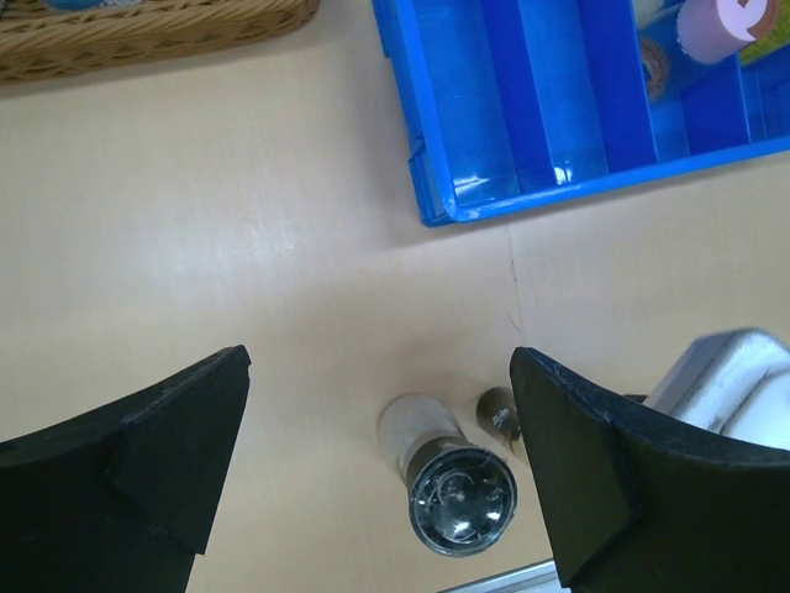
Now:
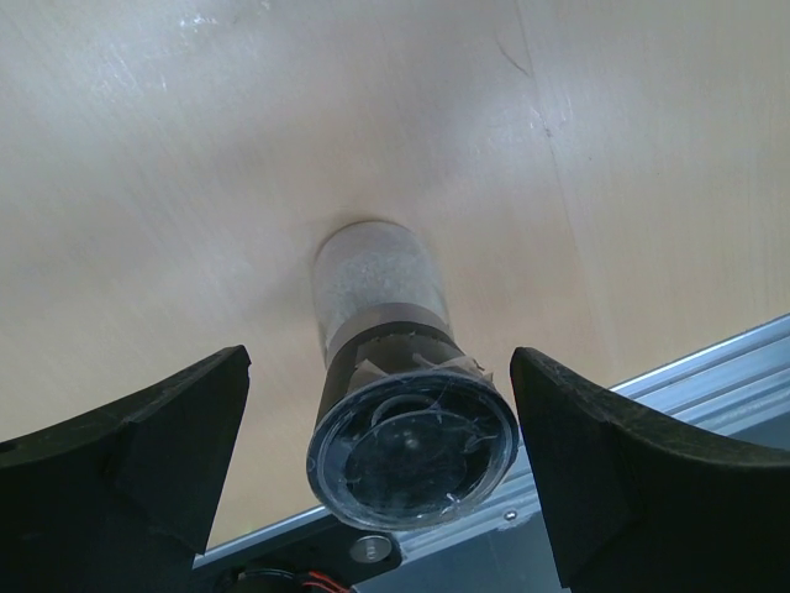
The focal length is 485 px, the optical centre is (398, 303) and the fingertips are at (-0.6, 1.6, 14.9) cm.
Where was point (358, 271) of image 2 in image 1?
[415, 416]
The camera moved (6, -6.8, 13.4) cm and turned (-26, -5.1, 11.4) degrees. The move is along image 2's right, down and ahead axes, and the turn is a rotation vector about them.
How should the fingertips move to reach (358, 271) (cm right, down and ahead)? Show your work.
Match in image 1: (415, 416)
Lens distortion: small
Corrected for the turn = (415, 416) rotated by (26, 5.1, -11.4) degrees = (459, 183)
Parallax in x = 459 - 358 = 101 px
Pixels from centre = 459 - 398 = 61 px
Depth = (focal length · move right - pixels from centre · move ahead) / parallax = (485 · 6 - 61 · 13.4) / 101 = (2910 - 817.4) / 101 = 2092.6 / 101 = 20.7 cm
Right of the camera = (x - centre x) · depth / focal length = (358 - 398) · 20.7 / 485 = -1.7 cm
Down from the camera = (y - centre y) · depth / focal length = (271 - 303) · 20.7 / 485 = -1.4 cm
From the fingertips = (right, down, depth) - fingertips = (-1.7, -1.4, 20.7) - (-0.6, 1.6, 14.9) = (-1.1, -3.0, 5.8) cm
Would the fingertips close on that exact spot? no
